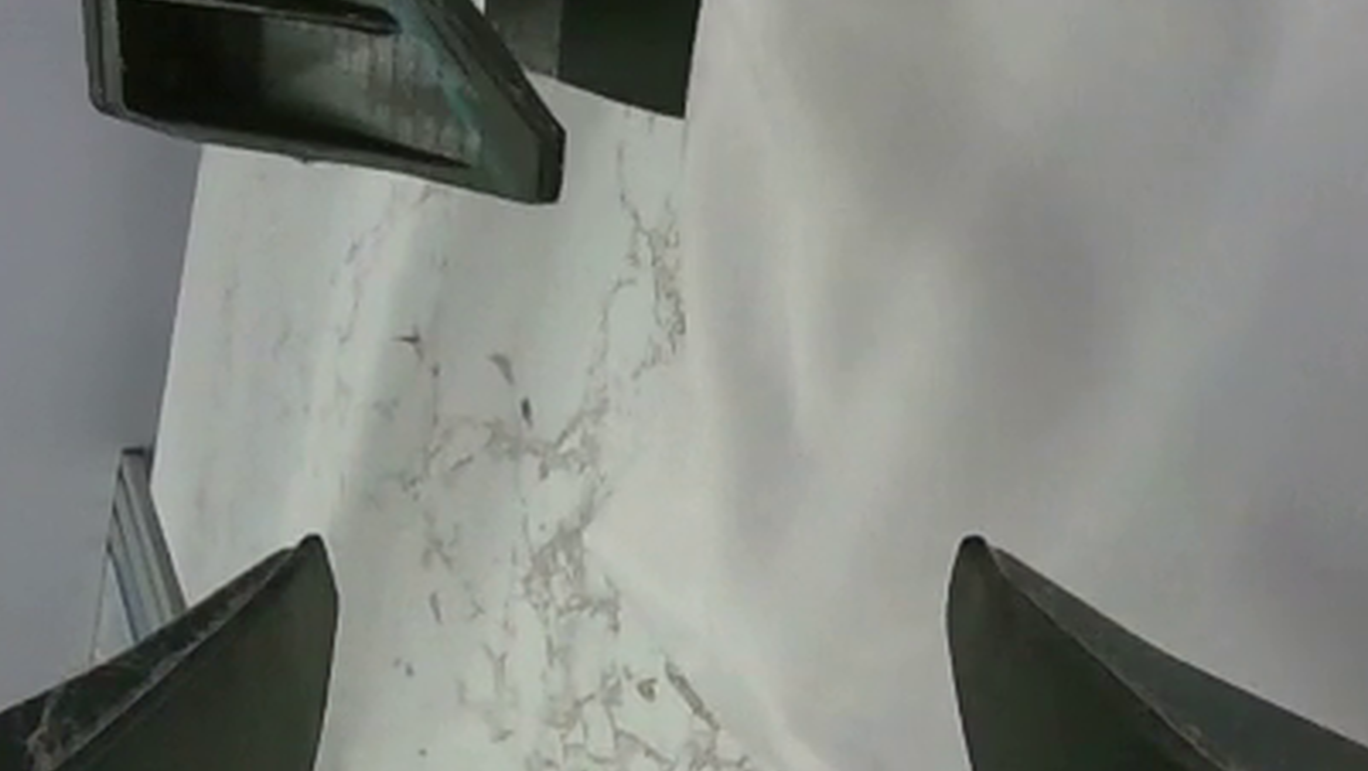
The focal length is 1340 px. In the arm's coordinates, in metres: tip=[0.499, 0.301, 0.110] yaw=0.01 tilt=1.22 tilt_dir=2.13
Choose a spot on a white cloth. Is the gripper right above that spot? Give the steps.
White cloth: at (1219, 192)
Where the gripper would land: (1168, 546)
Error right in the picture ~ 0.030 m
Error up in the picture ~ 0.046 m
Picture right, in the arm's axes = (cos(yaw), sin(yaw)) = (cos(0.01), sin(0.01)) = (1.000, 0.010)
Picture up, in the arm's axes = (-sin(yaw), cos(yaw)) = (-0.010, 1.000)
Move = error right * picture right + error up * picture up = 0.030 * (1.000, 0.010) + 0.046 * (-0.010, 1.000) = (0.030, 0.046) m
Goal = tip + move = (0.499, 0.301) + (0.030, 0.046) = (0.529, 0.347) m
Length of the move = sqrt(0.030**2 + 0.046**2) = 0.055 m
Lined up (within 0.02 m)? 0.055 >= 0.02, so no
